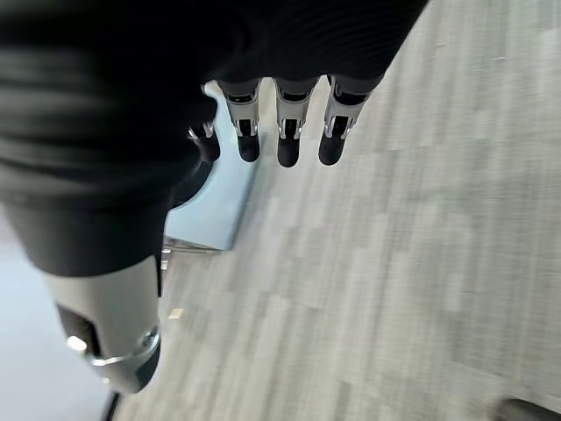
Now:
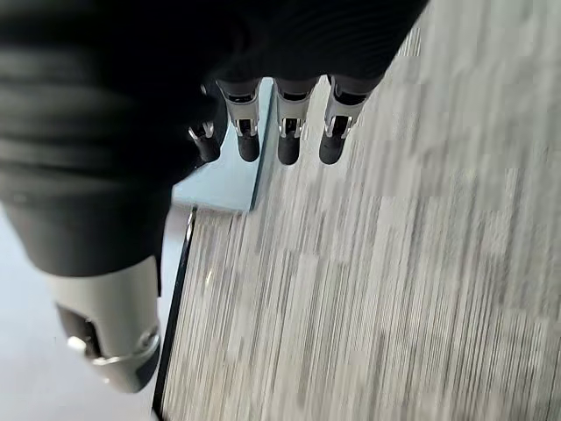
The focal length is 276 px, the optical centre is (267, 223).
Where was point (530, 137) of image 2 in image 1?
[480, 211]
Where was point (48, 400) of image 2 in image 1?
out of view
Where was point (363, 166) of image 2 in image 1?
[337, 218]
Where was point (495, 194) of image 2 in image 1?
[450, 258]
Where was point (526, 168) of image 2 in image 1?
[476, 238]
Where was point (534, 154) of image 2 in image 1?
[483, 226]
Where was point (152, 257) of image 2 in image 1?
on the gripper
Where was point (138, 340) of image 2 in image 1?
on the gripper
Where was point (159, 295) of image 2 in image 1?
on the gripper
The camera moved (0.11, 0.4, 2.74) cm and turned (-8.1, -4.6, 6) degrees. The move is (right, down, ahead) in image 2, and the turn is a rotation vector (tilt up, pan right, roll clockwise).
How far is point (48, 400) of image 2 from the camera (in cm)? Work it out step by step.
Match in image 1: out of view, so can't triangulate
Estimated depth ≈ 116.6 cm
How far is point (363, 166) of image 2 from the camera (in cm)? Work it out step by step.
Match in image 1: (337, 218)
Lens distortion: small
Corrected for the turn = (337, 218) rotated by (8.1, 4.6, -6) degrees = (359, 169)
Parallax in x = 359 - 363 = -4 px, too small to triangulate
Estimated depth ≈ 72.6 cm
